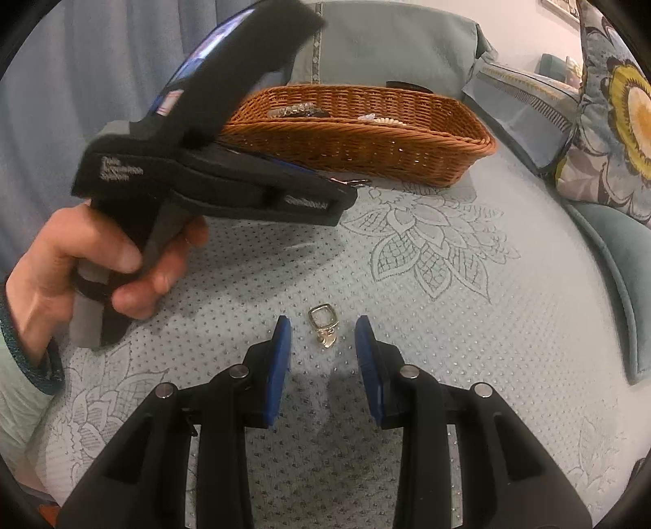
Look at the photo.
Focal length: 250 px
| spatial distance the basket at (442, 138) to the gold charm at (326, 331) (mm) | 159 |
